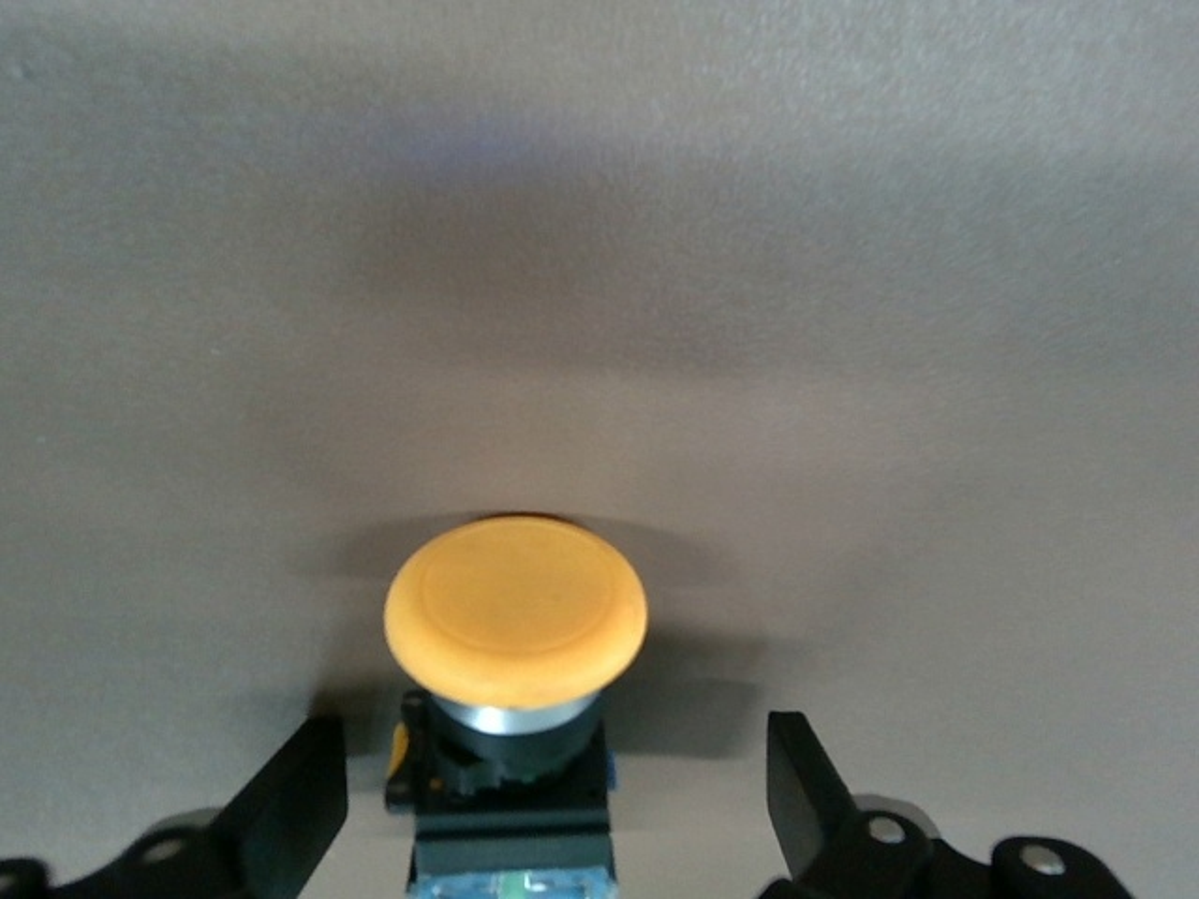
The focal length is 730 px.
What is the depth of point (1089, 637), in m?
0.154
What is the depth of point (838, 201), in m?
0.106
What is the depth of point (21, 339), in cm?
10.2
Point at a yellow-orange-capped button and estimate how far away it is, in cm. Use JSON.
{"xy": [514, 609], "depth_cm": 10.7}
